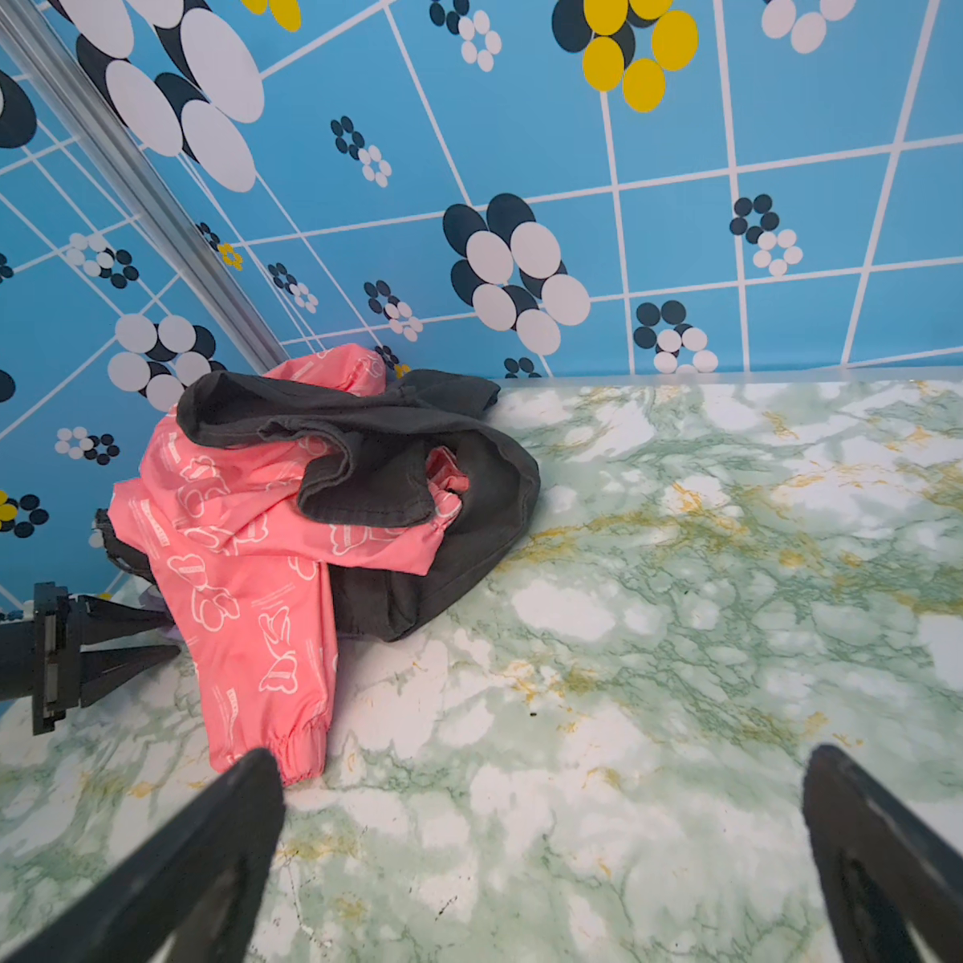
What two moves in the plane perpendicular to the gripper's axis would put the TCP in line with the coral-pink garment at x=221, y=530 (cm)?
Left: 23.4 cm and down: 13.4 cm.
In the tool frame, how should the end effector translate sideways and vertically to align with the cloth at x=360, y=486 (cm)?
Left: 13.4 cm and down: 11.7 cm.
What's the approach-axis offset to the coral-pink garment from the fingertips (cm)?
Around 28.3 cm.
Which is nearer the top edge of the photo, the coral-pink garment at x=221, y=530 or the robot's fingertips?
The coral-pink garment at x=221, y=530.
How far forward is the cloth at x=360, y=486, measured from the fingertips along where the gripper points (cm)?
Around 31.5 cm.
